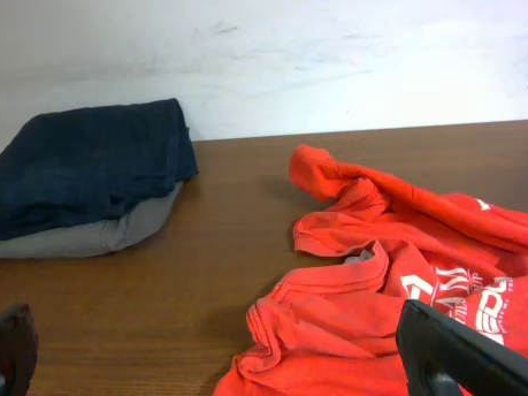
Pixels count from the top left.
Question: Which way should the camera pan to push the red cloth at pixel (488,261) further from the centre of the view, left or right?
Answer: left

Question: If this picture were projected onto a translucent screen, which side would the dark blue garment at pixel (89,160) be on for someone watching from behind it: left or right?
Answer: right

